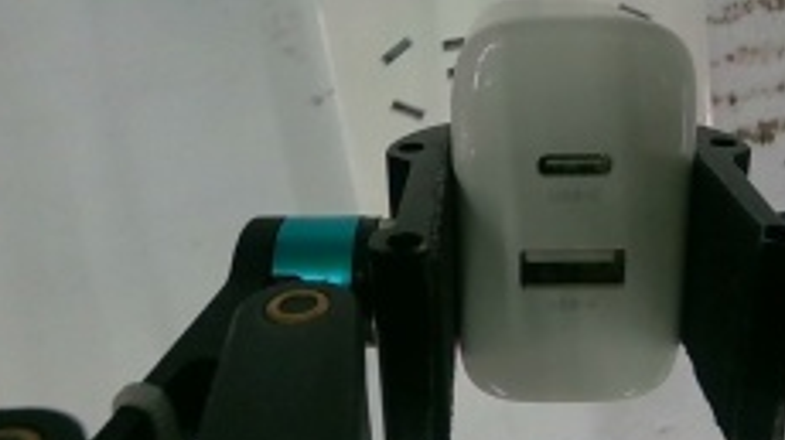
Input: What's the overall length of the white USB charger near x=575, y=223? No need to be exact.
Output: 5 centimeters
